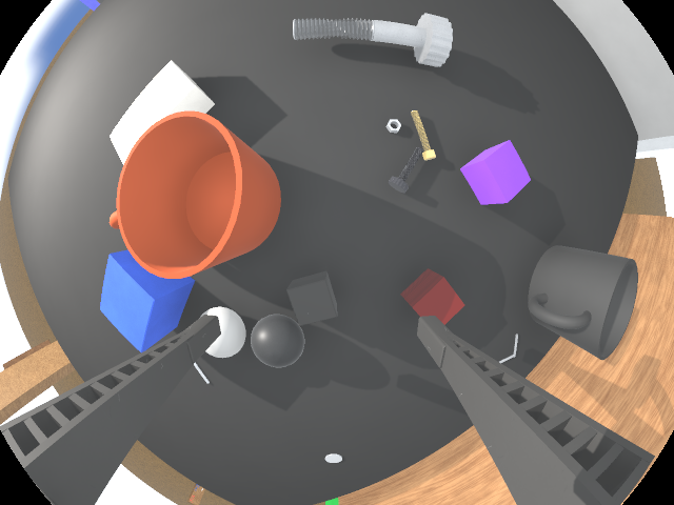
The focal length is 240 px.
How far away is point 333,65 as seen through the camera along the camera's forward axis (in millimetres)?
152

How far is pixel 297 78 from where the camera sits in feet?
0.503

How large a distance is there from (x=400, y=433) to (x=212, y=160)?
32.3 cm

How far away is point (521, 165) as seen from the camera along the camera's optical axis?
13.1 cm

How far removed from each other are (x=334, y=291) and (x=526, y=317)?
0.203 m

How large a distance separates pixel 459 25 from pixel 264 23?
19.9cm

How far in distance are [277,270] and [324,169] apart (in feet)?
0.271

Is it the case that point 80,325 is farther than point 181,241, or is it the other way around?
point 80,325

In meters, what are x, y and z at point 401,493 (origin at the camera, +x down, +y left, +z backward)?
(0.561, -0.150, -0.329)

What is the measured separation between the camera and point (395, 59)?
0.151 meters

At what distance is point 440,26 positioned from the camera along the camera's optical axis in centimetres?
10.4

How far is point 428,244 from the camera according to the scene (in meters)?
0.173

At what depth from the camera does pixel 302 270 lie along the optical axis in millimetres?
174

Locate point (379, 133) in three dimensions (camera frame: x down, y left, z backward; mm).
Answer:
(-90, -32, -161)

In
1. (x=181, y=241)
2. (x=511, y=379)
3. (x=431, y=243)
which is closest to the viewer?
(x=511, y=379)

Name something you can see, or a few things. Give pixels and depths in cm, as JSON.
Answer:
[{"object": "mug", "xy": [193, 197], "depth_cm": 16.1}, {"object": "bolt", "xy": [400, 181], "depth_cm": 15.3}, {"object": "nut", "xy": [393, 122], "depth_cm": 15.8}, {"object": "cube", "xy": [312, 299], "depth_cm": 15.0}, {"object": "ball", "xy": [277, 340], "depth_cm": 14.3}]

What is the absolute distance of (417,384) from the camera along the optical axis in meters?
0.191

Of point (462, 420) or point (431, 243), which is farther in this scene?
point (462, 420)
